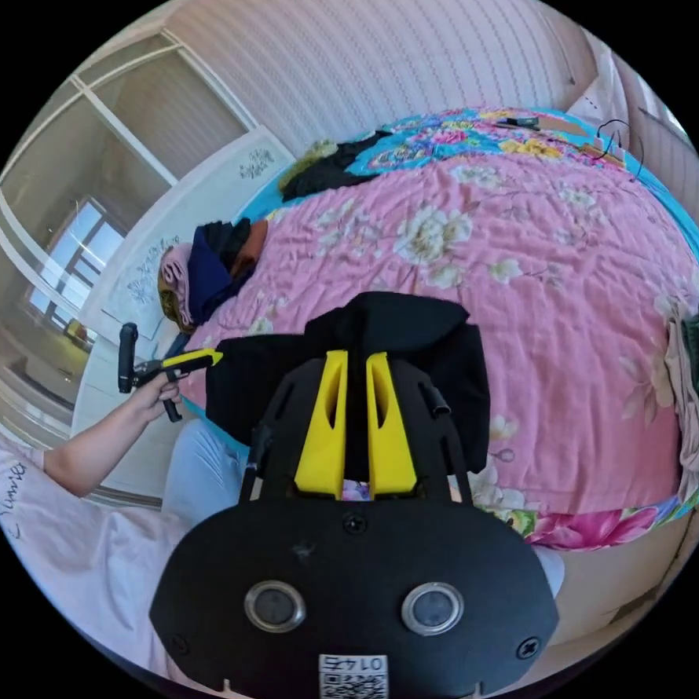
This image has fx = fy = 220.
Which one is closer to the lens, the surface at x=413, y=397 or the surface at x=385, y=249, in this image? The surface at x=413, y=397.
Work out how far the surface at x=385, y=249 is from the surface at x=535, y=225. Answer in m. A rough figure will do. About 0.28 m.
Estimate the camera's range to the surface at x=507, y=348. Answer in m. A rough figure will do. About 0.21 m.
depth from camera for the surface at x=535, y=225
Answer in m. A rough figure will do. About 0.25 m.
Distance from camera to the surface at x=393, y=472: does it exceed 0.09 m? No.
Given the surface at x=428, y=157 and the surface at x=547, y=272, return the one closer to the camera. The surface at x=547, y=272.
